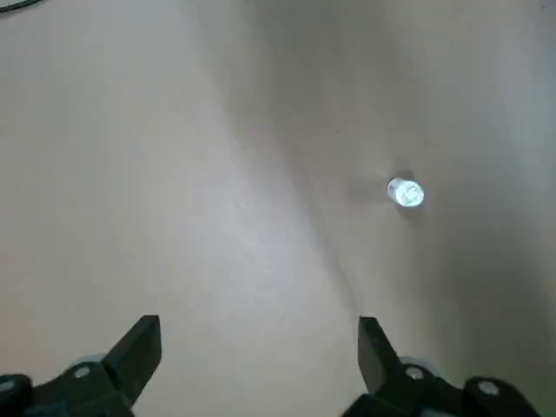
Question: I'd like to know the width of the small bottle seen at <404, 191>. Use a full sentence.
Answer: Side to side, the width of the small bottle seen at <404, 191> is about 36mm.

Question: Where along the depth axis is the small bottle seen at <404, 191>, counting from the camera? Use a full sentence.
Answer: Looking through the camera, the small bottle seen at <404, 191> is about 434mm away.

